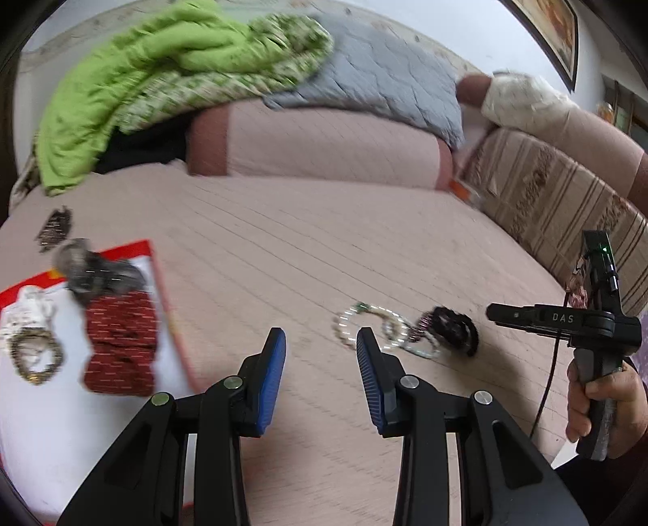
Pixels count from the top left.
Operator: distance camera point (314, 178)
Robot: 59.4 centimeters
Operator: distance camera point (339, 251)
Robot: 34.7 centimeters
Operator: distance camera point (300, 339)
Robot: 22.5 centimeters
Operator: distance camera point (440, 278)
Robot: 35.3 centimeters
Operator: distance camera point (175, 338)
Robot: 16.9 centimeters
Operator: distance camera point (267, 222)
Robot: 36.7 centimeters
